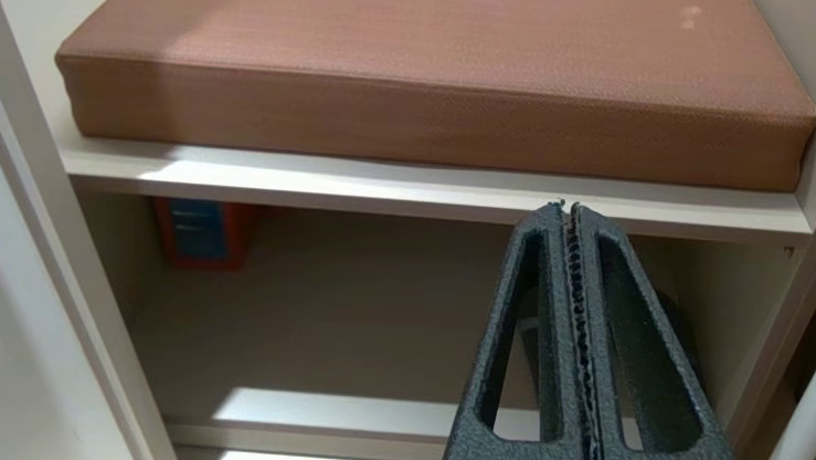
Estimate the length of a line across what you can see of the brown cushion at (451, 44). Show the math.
True size ~ 67.1 cm
Edges: (92, 16), (793, 72)
Size in the image = sqrt((793 - 92)**2 + (72 - 16)**2) = 703 px
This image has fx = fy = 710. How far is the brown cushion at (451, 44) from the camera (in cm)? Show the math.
Depth = focal length * true size / size in the image = 710 * 67.1 / 703 = 67.8 cm
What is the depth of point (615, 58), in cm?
67.6
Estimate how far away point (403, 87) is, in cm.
63.4
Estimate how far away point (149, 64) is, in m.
0.630
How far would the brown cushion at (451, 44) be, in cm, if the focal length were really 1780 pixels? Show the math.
Depth = focal length * true size / size in the image = 1780 * 67.1 / 703 = 169.9 cm
